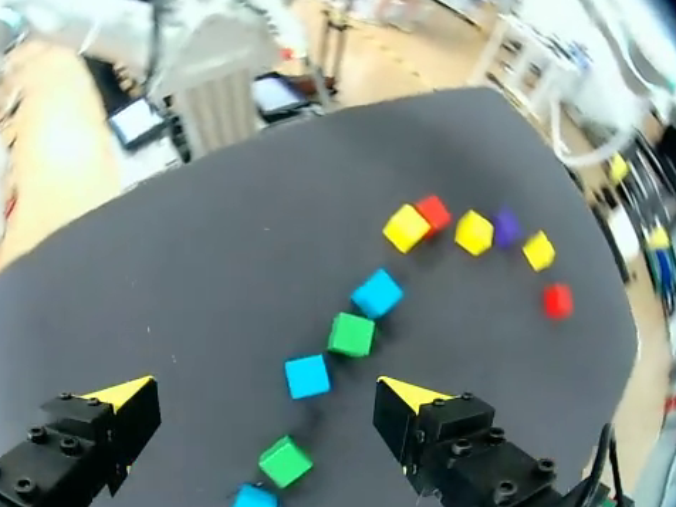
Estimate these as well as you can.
The spot at (385, 340) sits 28cm from the camera.
The spot at (405, 325) is at a depth of 29cm.
The distance from the camera to the spot at (389, 425) is 9cm.
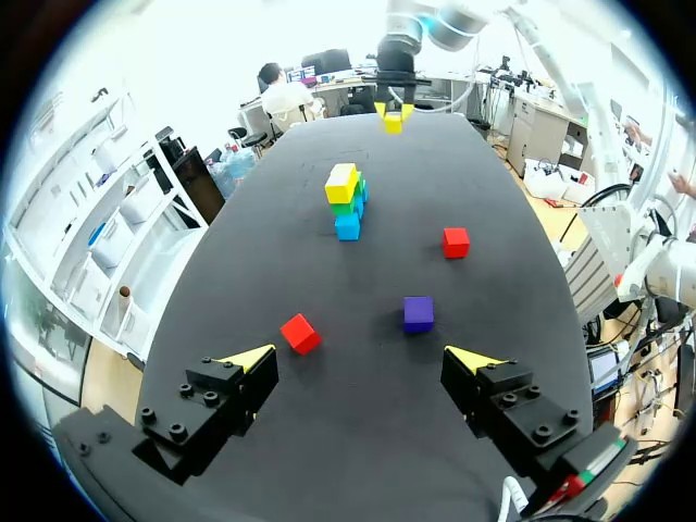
The spot at (330, 189) sits 29cm from the camera.
The spot at (309, 312) is at a depth of 28cm.
The distance from the camera to the spot at (367, 390) is 21cm.
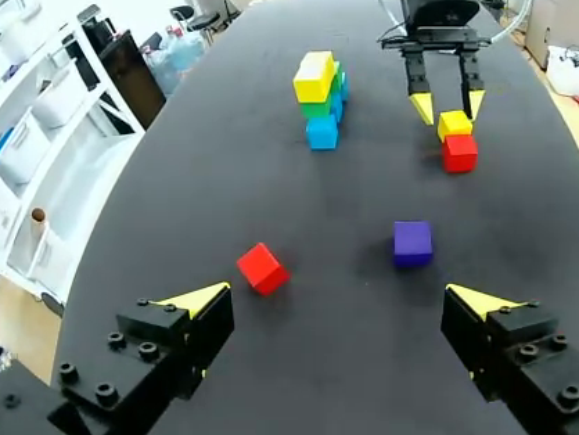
The spot at (417, 141) sits 31cm from the camera.
The spot at (180, 87) is at a depth of 53cm.
The distance from the camera to the spot at (431, 359) is 20cm.
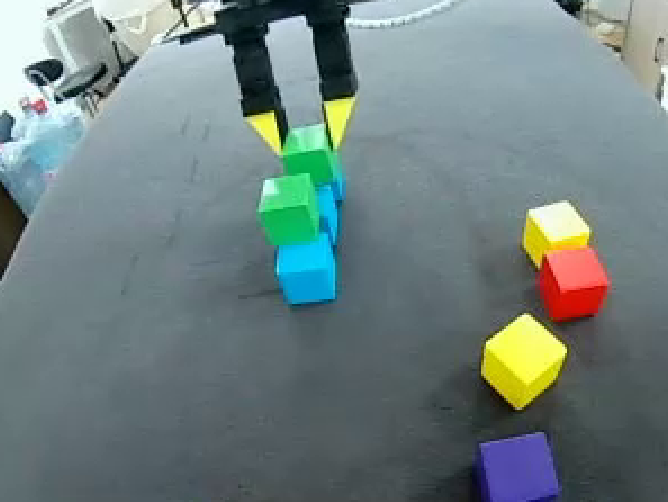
The spot at (124, 192) sits 44cm from the camera.
The spot at (527, 289) is at a depth of 27cm.
The distance from the camera to the spot at (471, 395) is 23cm.
